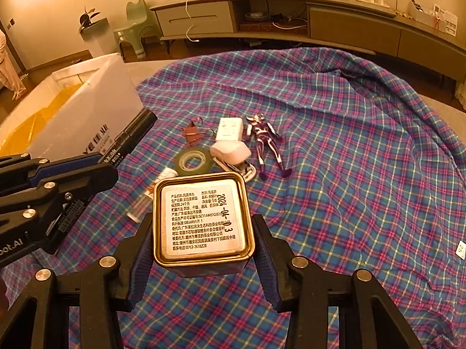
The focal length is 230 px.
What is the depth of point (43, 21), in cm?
227.5
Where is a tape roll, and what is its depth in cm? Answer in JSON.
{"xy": [204, 165], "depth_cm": 27.8}
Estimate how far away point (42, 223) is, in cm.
8.7
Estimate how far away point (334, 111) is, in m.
0.28
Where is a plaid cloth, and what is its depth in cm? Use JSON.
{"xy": [379, 193], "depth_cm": 19.9}
